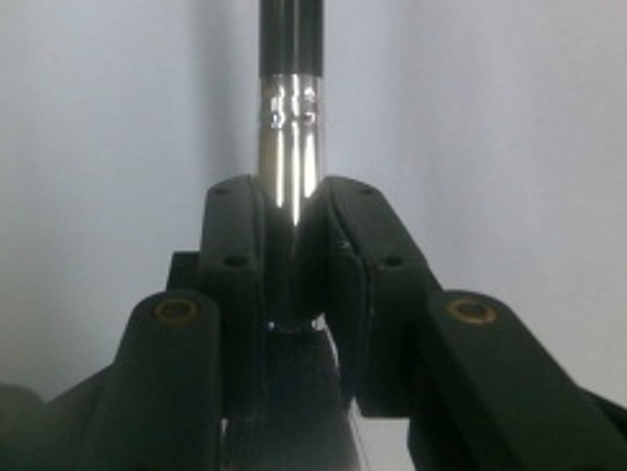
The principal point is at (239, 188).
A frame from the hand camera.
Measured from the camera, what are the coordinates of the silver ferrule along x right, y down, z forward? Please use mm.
[8, -7, 84]
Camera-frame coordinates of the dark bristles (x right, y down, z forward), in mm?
[7, 34, 80]
